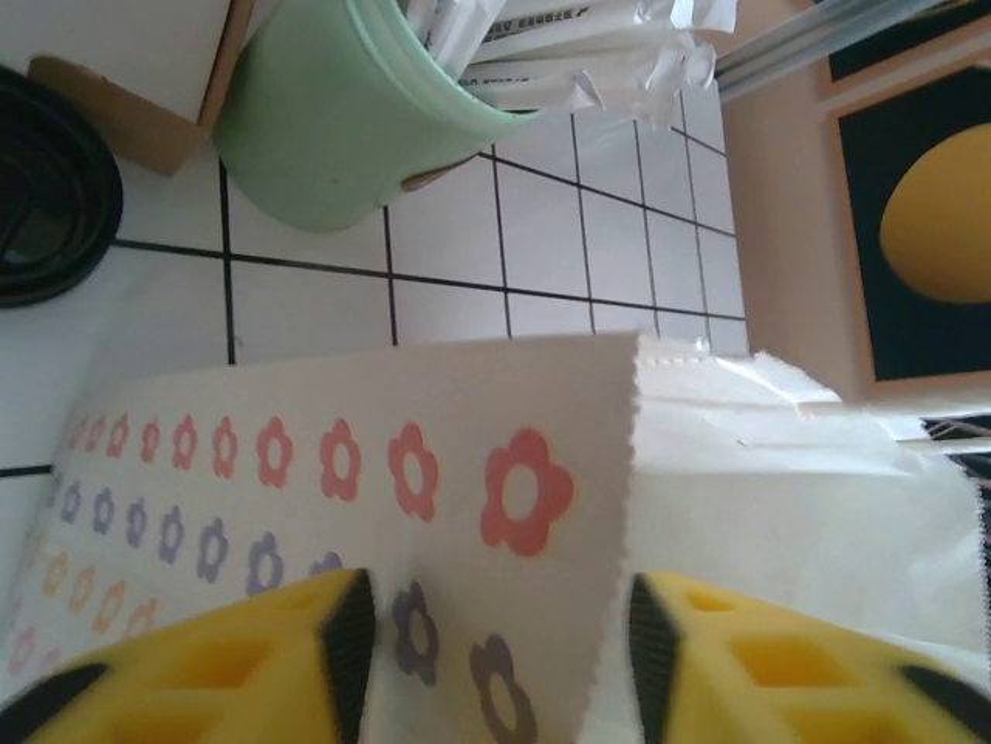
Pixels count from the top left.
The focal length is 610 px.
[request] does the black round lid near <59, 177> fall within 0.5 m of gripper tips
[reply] Yep
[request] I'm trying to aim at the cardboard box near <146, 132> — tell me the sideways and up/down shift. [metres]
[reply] 0.152 to the left / 0.050 up
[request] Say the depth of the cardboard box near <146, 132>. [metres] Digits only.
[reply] 0.261
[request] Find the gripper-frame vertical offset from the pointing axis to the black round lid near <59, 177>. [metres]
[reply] 0.035 up
